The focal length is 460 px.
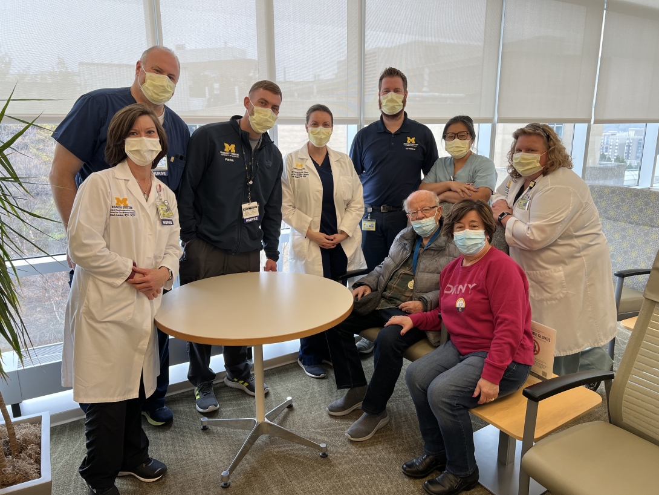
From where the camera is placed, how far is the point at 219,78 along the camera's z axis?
297 centimetres

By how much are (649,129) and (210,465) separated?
22.2 feet

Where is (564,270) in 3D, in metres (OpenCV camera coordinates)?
(1.24, 0.12, 2.43)

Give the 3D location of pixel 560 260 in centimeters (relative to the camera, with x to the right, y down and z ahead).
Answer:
(122, 7, 243)

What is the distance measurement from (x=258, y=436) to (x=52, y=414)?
4.07ft

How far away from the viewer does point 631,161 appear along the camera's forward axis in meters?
6.09

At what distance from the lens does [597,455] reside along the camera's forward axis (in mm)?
1522

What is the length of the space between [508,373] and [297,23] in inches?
105

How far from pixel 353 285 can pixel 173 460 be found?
134 cm

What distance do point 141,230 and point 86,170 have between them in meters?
0.57

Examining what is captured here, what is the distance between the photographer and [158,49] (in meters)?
2.24

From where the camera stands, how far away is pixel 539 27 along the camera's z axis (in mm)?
4605

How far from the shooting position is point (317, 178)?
115 inches

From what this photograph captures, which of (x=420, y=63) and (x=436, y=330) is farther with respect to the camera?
(x=420, y=63)

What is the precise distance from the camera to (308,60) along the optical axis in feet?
10.9

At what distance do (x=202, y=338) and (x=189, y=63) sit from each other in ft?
6.27

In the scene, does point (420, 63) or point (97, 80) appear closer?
point (97, 80)

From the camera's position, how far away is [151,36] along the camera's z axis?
8.91 ft

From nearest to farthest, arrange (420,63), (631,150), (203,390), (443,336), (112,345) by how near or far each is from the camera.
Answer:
1. (112,345)
2. (443,336)
3. (203,390)
4. (420,63)
5. (631,150)

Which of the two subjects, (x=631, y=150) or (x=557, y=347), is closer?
(x=557, y=347)

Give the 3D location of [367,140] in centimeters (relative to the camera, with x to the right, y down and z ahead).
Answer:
(26, -74, 317)

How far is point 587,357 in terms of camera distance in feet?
8.72

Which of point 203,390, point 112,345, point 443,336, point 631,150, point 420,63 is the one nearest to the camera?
point 112,345
